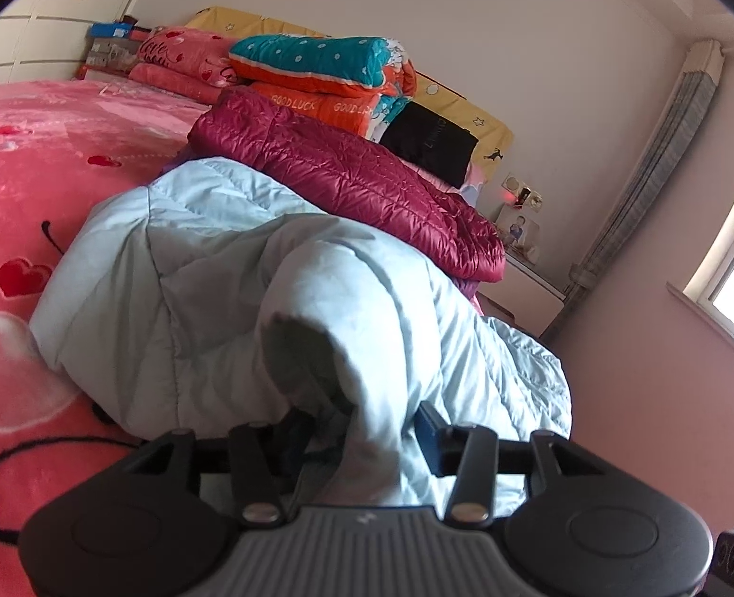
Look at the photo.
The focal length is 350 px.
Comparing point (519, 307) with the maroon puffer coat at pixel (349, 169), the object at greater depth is point (519, 307).
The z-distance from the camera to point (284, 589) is 1.5 inches.
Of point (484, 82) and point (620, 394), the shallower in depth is point (620, 394).
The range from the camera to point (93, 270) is 5.8 inches.
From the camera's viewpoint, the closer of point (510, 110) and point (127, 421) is point (127, 421).
